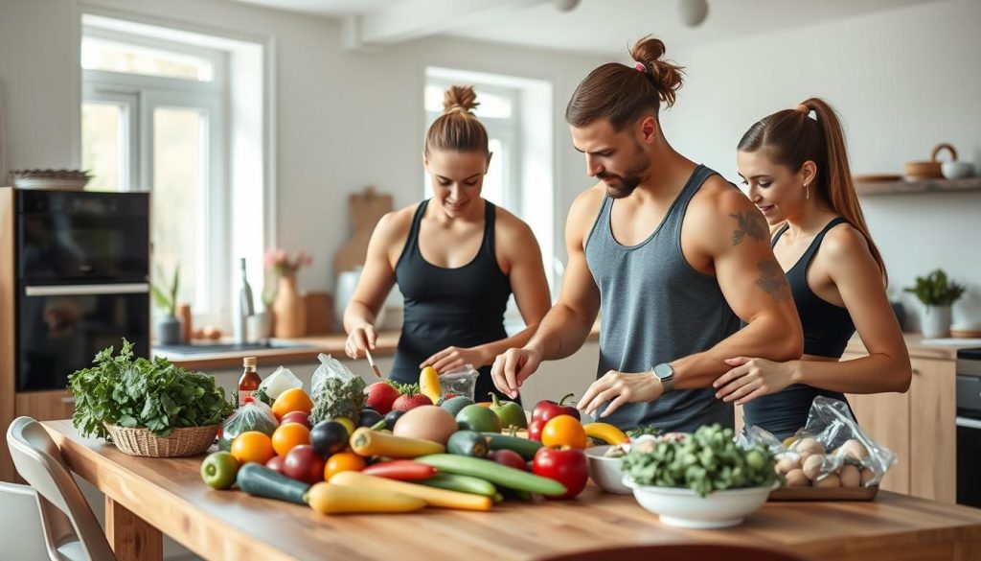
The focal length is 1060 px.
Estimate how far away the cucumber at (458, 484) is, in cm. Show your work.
Opposite edges: (421, 481), (497, 495)
Real size: about 12.0 cm
Size in pixels = sqrt((497 - 421)^2 + (495 - 481)^2) = 77 px
Depth = focal length * real size / size in pixels = 1060 * 12.0 / 77 = 165.2 cm
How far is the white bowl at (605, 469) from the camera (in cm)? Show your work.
Opposite edges: (603, 445), (614, 494)
Real size: about 8.0 cm
Size in pixels = sqrt((614 - 603)^2 + (494 - 445)^2) = 50 px
Depth = focal length * real size / size in pixels = 1060 * 8.0 / 50 = 169.6 cm
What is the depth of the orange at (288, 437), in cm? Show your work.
Opposite edges: (271, 439), (309, 439)
Real size: about 6.6 cm
Size in pixels = 309 - 271 = 38 px
Depth = focal length * real size / size in pixels = 1060 * 6.6 / 38 = 184.1 cm
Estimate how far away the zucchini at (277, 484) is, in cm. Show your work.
Opposite edges: (236, 476), (309, 490)
Real size: about 12.1 cm
Size in pixels = sqrt((309 - 236)^2 + (490 - 476)^2) = 74 px
Depth = focal length * real size / size in pixels = 1060 * 12.1 / 74 = 173.3 cm
